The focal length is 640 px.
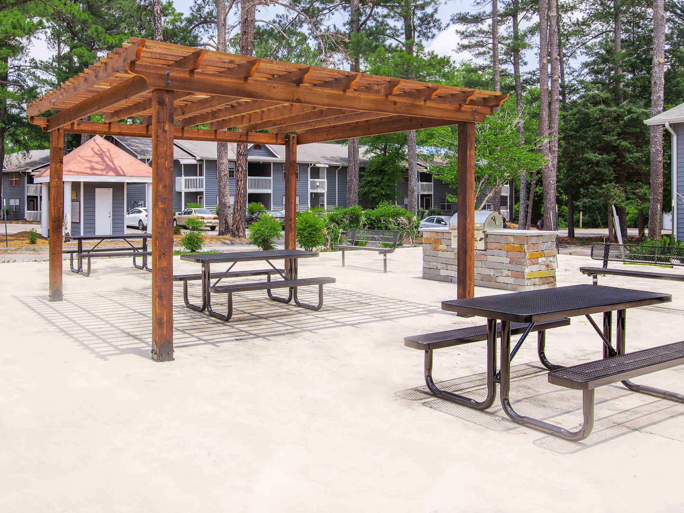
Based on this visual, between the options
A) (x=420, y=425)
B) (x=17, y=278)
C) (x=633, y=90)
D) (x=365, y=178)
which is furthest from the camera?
(x=365, y=178)

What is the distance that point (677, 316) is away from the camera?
341 inches

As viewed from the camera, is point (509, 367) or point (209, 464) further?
point (509, 367)

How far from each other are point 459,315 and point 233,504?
18.8ft

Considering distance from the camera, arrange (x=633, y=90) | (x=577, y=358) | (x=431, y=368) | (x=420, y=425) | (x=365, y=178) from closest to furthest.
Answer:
1. (x=420, y=425)
2. (x=431, y=368)
3. (x=577, y=358)
4. (x=633, y=90)
5. (x=365, y=178)

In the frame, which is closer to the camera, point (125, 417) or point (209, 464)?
point (209, 464)

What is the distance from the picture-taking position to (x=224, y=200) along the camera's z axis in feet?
88.8

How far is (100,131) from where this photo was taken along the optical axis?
1033cm

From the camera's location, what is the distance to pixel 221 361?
6318 millimetres

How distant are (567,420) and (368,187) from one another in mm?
40854

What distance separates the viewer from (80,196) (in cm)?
2425

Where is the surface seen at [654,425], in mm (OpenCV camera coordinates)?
(2218, 1199, 4456)

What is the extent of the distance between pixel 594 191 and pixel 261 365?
2646 centimetres

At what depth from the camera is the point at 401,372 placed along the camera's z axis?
5912mm

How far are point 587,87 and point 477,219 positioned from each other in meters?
28.6

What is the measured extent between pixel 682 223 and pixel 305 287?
16.4 metres

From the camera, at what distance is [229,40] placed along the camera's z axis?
2820 centimetres

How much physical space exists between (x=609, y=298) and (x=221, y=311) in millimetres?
5610

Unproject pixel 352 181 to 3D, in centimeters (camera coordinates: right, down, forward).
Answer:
(52, -379, 3218)

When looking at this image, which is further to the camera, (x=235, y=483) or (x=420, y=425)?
(x=420, y=425)

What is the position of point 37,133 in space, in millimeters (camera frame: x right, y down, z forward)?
(-17078, -6904, 36006)

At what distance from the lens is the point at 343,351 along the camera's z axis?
6.68m

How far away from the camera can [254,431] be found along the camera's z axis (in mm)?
4380
